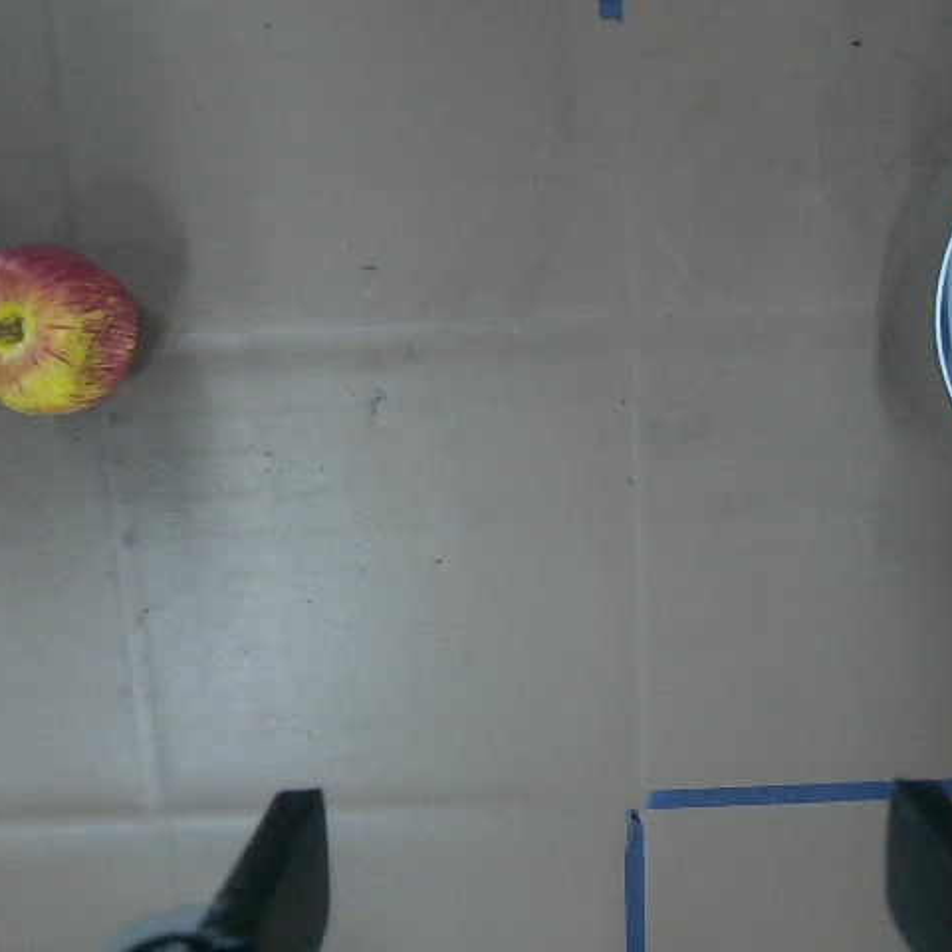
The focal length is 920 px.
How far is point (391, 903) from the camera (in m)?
0.475
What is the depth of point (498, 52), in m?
0.407
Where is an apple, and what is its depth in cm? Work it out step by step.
Pixel: (38, 326)
Edges: (39, 246), (39, 413)
Size in pixels = 413 − 246 = 167 px
Physical size ≈ 6.8 cm
Depth = focal length × physical size ÷ size in pixels = 920 × 6.8 ÷ 167 = 37.5 cm
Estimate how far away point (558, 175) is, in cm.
41.6
